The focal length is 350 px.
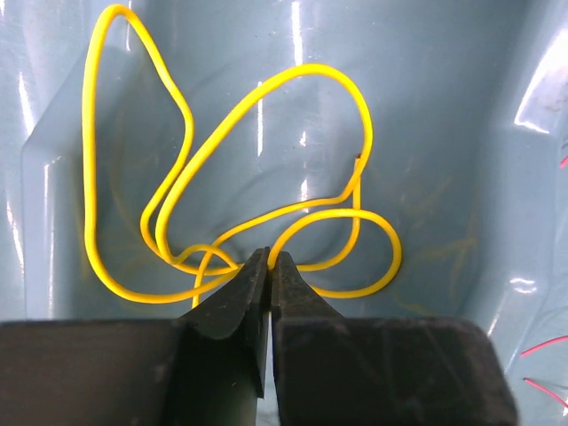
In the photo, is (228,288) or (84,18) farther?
(84,18)

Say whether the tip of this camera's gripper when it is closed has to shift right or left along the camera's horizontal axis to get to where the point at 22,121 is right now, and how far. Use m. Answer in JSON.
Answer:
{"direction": "left", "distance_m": 0.116}

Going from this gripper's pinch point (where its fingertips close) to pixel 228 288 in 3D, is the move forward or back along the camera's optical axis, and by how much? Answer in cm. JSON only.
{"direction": "back", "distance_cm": 5.0}

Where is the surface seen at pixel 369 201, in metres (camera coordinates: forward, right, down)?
(0.137, 0.033, -0.007)

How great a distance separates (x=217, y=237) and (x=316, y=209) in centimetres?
4.4

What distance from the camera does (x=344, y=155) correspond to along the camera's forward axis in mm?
134

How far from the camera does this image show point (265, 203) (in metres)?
0.144

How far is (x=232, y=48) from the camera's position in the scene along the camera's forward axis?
122mm

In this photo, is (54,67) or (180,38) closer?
(180,38)

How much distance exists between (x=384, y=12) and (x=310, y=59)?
2.8 cm

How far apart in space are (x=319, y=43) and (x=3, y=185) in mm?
165

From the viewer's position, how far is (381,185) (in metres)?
0.134

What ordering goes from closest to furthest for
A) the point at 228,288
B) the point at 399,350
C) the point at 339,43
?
the point at 399,350
the point at 228,288
the point at 339,43

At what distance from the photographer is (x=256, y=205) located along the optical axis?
0.474 ft

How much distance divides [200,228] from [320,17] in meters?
0.094

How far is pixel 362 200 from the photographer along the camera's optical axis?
0.453 ft

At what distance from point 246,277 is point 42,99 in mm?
129

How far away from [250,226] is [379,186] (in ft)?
0.182

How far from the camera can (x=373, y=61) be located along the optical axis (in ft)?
0.393

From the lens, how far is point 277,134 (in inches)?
5.23

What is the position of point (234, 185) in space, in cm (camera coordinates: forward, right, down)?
(14.2, -2.1, -1.3)

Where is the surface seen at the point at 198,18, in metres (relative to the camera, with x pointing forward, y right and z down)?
(0.115, -0.030, -0.067)

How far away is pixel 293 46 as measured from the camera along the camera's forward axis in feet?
0.406

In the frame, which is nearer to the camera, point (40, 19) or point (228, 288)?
point (228, 288)

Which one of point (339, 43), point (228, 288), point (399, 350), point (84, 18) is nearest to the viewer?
point (399, 350)

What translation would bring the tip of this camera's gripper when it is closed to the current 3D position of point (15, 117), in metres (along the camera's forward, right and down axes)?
(0.009, -0.119, -0.063)

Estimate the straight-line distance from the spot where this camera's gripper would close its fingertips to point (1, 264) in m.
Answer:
0.145
